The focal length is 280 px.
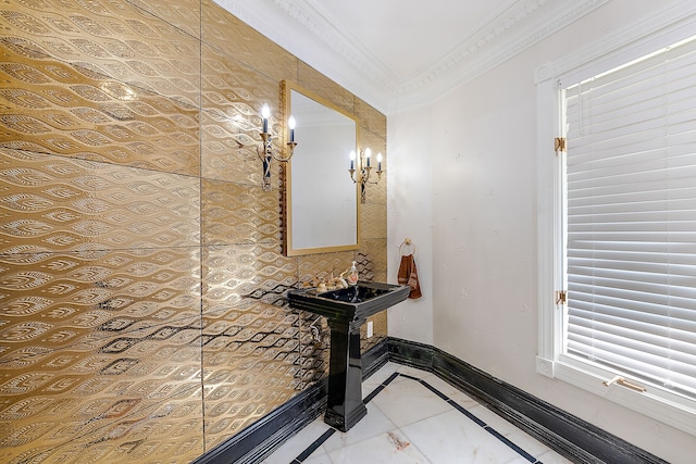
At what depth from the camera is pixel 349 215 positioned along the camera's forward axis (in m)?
2.49

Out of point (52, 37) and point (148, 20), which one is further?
point (148, 20)

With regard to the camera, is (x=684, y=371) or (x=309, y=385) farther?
(x=309, y=385)

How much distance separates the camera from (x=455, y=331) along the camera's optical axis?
252 cm

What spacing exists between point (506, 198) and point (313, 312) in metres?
1.63

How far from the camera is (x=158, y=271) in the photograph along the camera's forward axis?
1318 millimetres

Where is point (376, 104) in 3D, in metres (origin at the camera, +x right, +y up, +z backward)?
(0.29, 1.30, -2.87)

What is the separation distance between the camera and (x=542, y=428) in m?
1.82

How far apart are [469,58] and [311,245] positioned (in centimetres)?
199

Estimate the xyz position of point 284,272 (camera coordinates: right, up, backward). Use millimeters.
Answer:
(-435, -275, -1920)

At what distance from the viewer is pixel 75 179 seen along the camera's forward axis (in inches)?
43.4

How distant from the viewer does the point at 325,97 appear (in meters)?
2.28

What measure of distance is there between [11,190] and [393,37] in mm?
2363

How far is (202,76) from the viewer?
1489 mm

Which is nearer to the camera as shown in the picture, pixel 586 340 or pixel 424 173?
pixel 586 340

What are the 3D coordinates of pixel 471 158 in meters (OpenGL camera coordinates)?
(1.03, 0.62, -2.36)

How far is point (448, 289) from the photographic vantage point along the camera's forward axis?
2.58m

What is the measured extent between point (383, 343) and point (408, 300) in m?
0.52

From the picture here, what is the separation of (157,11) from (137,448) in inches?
78.6

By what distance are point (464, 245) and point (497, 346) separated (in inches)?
32.2

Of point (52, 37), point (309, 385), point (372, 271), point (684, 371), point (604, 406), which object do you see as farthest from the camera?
point (372, 271)

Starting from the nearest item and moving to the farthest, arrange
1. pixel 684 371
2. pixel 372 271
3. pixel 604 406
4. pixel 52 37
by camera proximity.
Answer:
pixel 52 37 → pixel 684 371 → pixel 604 406 → pixel 372 271

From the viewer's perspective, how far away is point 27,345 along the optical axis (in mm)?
1008
